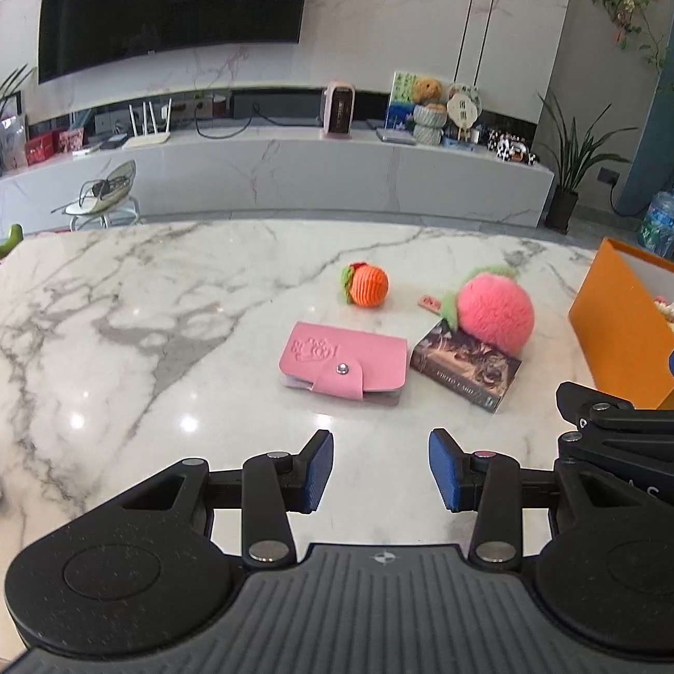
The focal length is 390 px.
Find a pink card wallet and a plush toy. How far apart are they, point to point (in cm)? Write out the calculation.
Pink card wallet: at (322, 359), depth ≈ 31.0 cm
Plush toy: at (365, 284), depth ≈ 38.1 cm
Gap across the image ≈ 7.8 cm
Depth gap = 38.1 - 31.0 = 7.1 cm
Distance = √(gap across the image² + depth gap²) = √(7.8² + 7.1²) = 10.5 cm
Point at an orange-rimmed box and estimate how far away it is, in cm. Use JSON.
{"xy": [628, 342], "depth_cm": 32.1}
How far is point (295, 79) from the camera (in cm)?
130.9
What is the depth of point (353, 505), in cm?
24.5
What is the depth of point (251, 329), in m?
0.354
